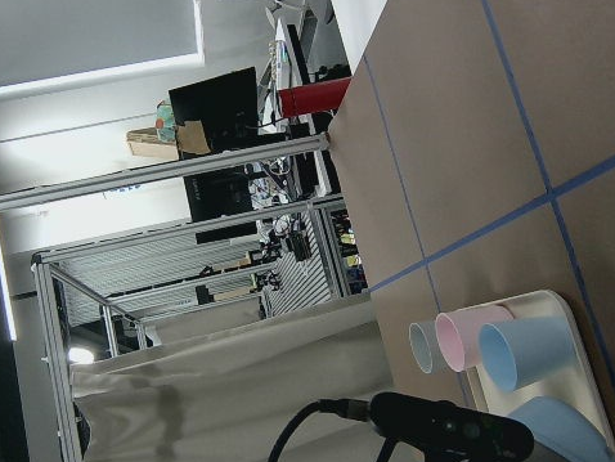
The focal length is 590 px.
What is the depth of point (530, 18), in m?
0.597
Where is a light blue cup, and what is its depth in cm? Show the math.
Location: (526, 349)
Opposite edges: (483, 360), (573, 344)
Size in pixels = sqrt((573 - 483)^2 + (360 - 344)^2) = 91 px
Physical size: about 9.5 cm
Depth = focal length * physical size / size in pixels = 590 * 9.5 / 91 = 61.6 cm
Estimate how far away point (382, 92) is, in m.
1.042
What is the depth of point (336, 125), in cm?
137.1
